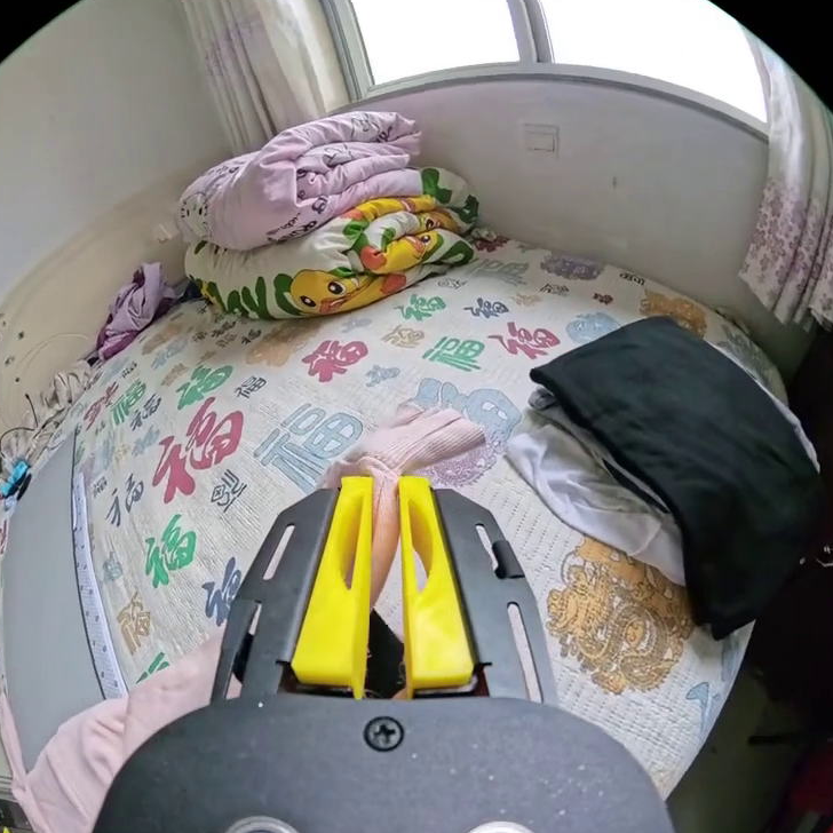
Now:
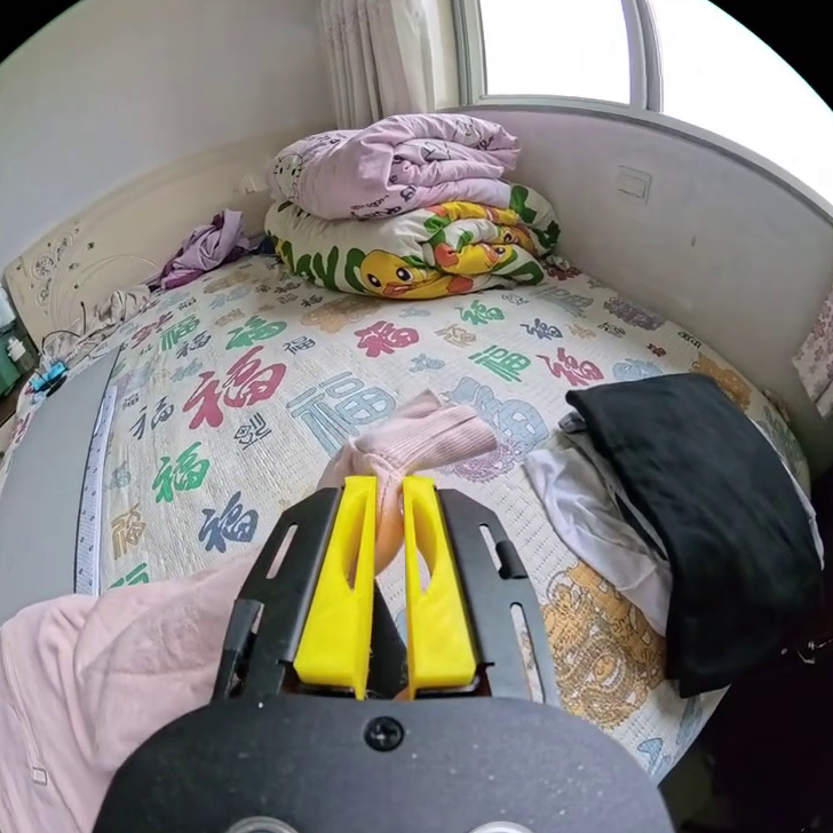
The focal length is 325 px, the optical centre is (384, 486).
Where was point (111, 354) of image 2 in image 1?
[68, 440]
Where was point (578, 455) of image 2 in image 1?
[556, 430]
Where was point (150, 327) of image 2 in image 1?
[99, 403]
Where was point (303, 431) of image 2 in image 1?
[278, 478]
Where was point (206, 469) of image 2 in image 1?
[193, 542]
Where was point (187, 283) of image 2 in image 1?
[123, 348]
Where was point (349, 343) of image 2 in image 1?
[300, 373]
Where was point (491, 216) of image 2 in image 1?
[408, 207]
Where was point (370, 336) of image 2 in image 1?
[318, 361]
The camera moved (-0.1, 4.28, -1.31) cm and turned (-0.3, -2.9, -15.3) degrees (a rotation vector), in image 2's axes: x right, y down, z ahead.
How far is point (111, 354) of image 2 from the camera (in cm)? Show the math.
In image 1: (68, 440)
Lens distortion: too large to triangulate
Depth by eye ≈ 118.6 cm
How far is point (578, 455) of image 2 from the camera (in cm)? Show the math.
In image 1: (556, 430)
Lens distortion: too large to triangulate
Depth by eye ≈ 53.8 cm
